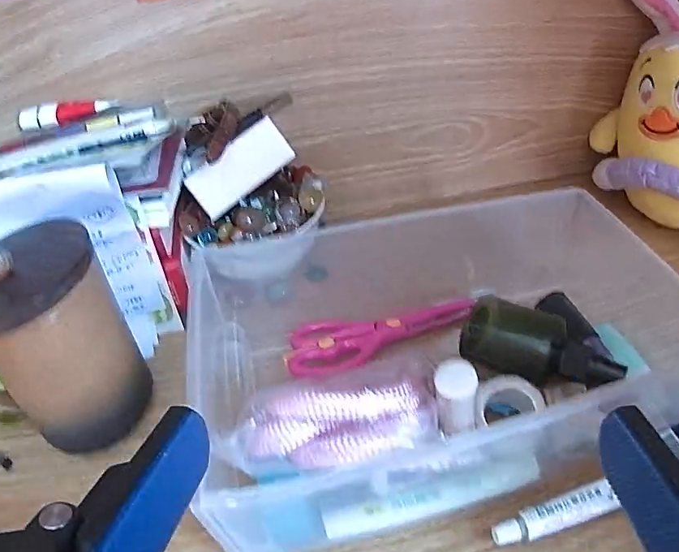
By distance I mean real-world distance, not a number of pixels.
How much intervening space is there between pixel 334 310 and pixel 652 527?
268mm

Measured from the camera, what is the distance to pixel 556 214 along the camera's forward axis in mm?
315

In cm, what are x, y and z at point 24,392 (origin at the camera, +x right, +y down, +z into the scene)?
(-16.9, 6.0, 22.2)

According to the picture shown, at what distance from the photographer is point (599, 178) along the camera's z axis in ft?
1.300

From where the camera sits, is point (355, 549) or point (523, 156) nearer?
point (355, 549)

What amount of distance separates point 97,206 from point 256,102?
164mm

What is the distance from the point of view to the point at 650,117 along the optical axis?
0.346 meters

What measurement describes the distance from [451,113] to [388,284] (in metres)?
0.183

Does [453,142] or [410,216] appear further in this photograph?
[453,142]

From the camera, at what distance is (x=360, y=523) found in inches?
8.05

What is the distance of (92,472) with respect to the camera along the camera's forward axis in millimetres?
254

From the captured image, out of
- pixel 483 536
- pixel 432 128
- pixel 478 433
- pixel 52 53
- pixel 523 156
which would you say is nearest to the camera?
pixel 478 433

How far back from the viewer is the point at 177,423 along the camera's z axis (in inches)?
4.00

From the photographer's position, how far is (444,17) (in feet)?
1.182

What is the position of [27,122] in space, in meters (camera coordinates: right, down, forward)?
(-0.247, -0.116, 0.322)

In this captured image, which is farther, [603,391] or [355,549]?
[355,549]

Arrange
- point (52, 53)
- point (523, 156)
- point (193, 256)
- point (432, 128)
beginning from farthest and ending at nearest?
point (523, 156) → point (432, 128) → point (52, 53) → point (193, 256)

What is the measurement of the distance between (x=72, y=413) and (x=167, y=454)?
0.622 ft

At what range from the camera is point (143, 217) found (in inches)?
11.43

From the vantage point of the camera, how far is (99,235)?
281 millimetres

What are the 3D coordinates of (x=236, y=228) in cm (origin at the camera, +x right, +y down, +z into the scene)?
(-7.0, -3.2, 33.4)

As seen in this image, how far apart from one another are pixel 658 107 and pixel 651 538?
1.273 feet
